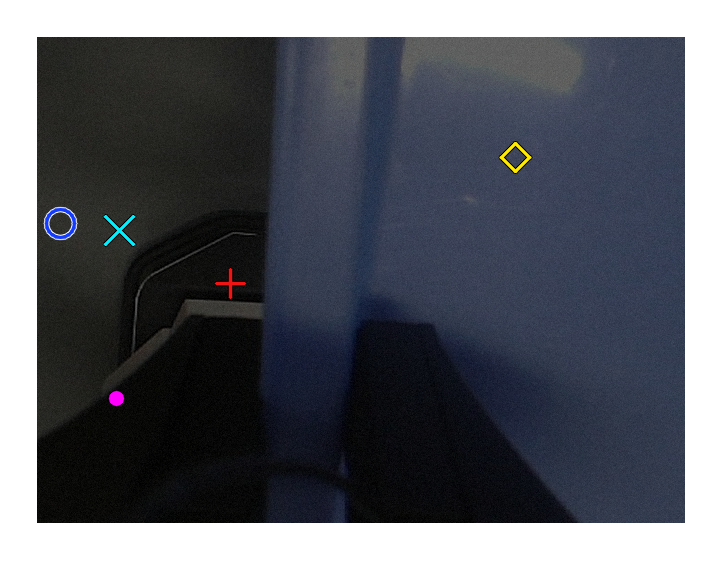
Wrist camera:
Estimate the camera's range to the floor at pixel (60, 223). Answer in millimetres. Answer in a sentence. The camera is 911mm from the floor at pixel (60, 223).
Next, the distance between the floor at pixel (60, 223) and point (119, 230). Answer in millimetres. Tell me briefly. Somewhere around 78mm.
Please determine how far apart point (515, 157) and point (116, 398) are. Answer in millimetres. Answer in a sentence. I'd say 80mm.
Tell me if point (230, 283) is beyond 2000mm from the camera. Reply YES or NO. NO
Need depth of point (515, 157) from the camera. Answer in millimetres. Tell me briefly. Close to 127mm.
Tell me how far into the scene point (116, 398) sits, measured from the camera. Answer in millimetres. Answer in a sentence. The depth is 87mm.
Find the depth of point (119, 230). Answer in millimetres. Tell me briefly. About 935mm from the camera.
